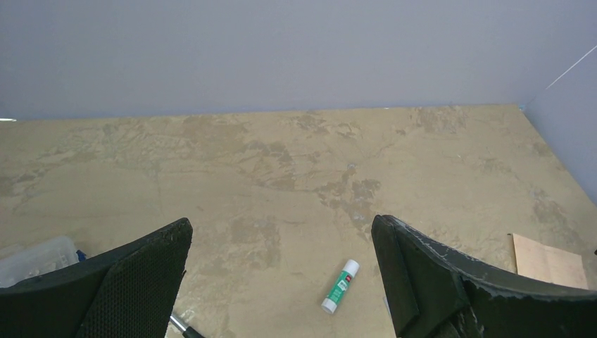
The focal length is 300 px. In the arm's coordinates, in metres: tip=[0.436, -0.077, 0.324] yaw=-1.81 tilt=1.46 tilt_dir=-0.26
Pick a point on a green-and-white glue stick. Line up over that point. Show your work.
Green-and-white glue stick: at (330, 303)
Where the gripper would land: (249, 323)
Gap right in the picture ≈ 0.106 m
Gap up in the picture ≈ 0.026 m
Picture right, in the arm's axes = (cos(yaw), sin(yaw)) = (cos(-1.81), sin(-1.81)) = (-0.237, -0.972)
Picture up, in the arm's axes = (-sin(yaw), cos(yaw)) = (0.972, -0.237)
Move = gap right · picture right + gap up · picture up = 0.106 · (-0.237, -0.972) + 0.026 · (0.972, -0.237) = (0.000, -0.109) m
New position = tip + move = (0.436, -0.077) + (0.000, -0.109) = (0.436, -0.186) m
Distance to move = √(0.000² + (-0.109)²) = 0.109 m
Lined up already (within 0.02 m)? 0.109 ≥ 0.02, so no
